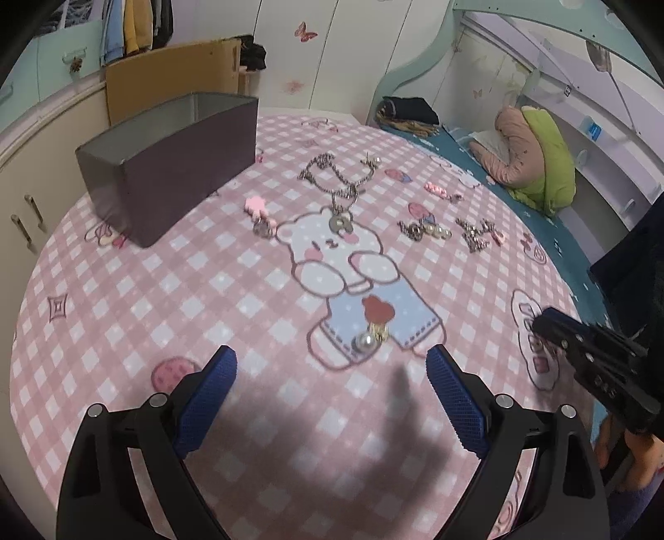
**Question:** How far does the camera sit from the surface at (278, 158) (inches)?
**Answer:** around 9.4 inches

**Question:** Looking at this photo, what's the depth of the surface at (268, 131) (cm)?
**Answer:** around 28.2 centimetres

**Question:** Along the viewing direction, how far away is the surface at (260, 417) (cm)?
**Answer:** around 10.3 centimetres

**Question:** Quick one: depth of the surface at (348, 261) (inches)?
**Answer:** around 6.8 inches

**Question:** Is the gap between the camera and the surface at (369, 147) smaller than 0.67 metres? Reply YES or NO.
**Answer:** YES

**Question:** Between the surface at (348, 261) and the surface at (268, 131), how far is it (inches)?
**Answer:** around 8.9 inches

